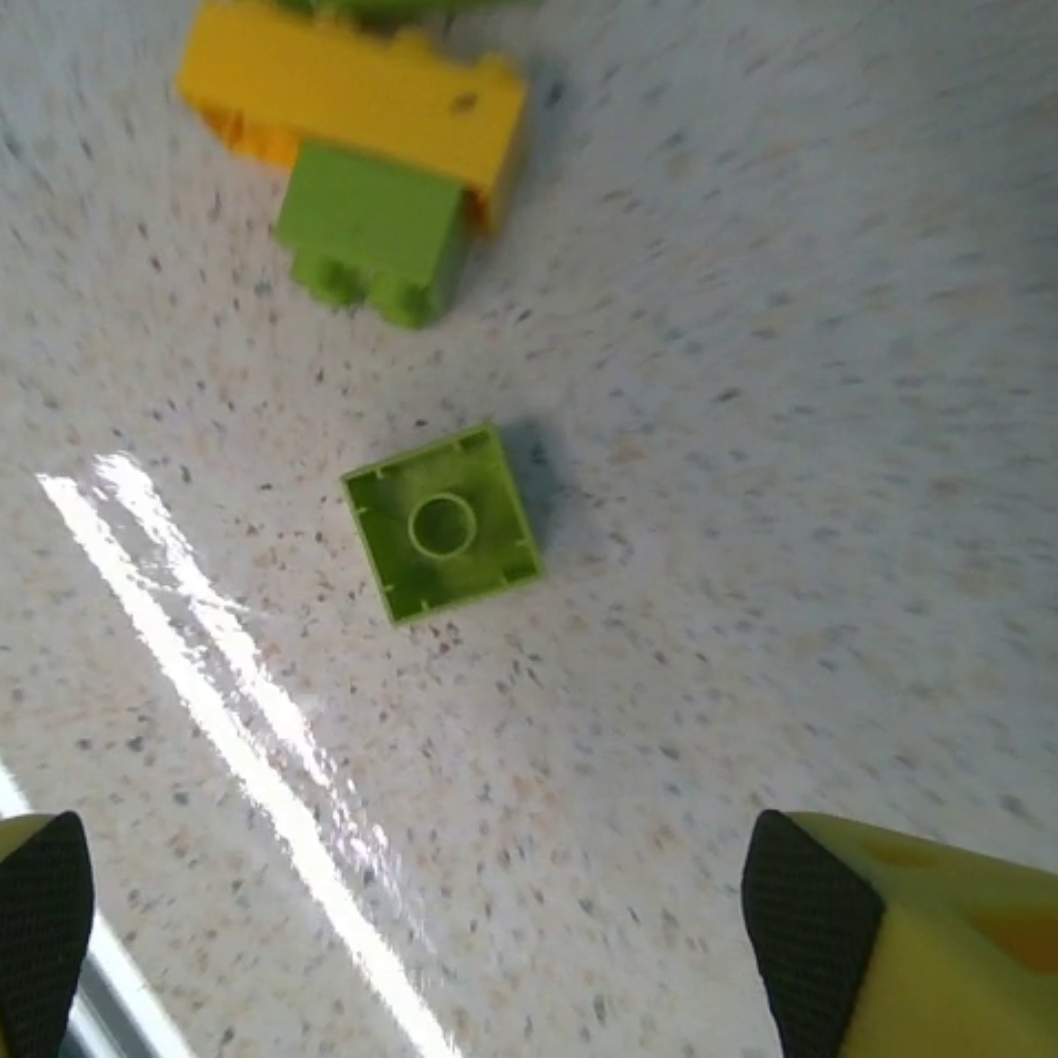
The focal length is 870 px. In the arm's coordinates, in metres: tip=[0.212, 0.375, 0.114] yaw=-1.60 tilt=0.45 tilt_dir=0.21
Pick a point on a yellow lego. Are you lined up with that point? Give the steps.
Yellow lego: pixel (353, 87)
Spot straight below the gripper: (466, 681)
Gap right in the image ≈ -0.017 m
Gap up in the image ≈ 0.115 m
Image right, in the arm's axes = (cos(yaw), sin(yaw)) = (cos(-1.60), sin(-1.60)) = (-0.029, -1.000)
Image up, in the arm's axes = (-sin(yaw), cos(yaw)) = (1.000, -0.029)
Move = gap right × image right + gap up × image up = -0.017 × (-0.029, -1.000) + 0.115 × (1.000, -0.029) = (0.115, 0.014) m
Goal = tip + move = (0.212, 0.375) + (0.115, 0.014) = (0.327, 0.389) m
Length of the move = √(0.115² + 0.014²) = 0.116 m
Lined up (within 0.02 m)? 0.116 ≥ 0.02, so no
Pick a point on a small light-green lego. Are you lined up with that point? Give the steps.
Small light-green lego: pixel (444, 524)
Spot straight below the gripper: (466, 681)
Gap right in the image ≈ -0.002 m
Gap up in the image ≈ 0.035 m
Image right, in the arm's axes = (cos(yaw), sin(yaw)) = (cos(-1.60), sin(-1.60)) = (-0.029, -1.000)
Image up, in the arm's axes = (-sin(yaw), cos(yaw)) = (1.000, -0.029)
Move = gap right × image right + gap up × image up = -0.002 × (-0.029, -1.000) + 0.035 × (1.000, -0.029) = (0.035, 0.001) m
Goal = tip + move = (0.212, 0.375) + (0.035, 0.001) = (0.247, 0.376) m
Length of the move = √(0.035² + 0.001²) = 0.035 m
Lined up (within 0.02 m)? 0.035 ≥ 0.02, so no
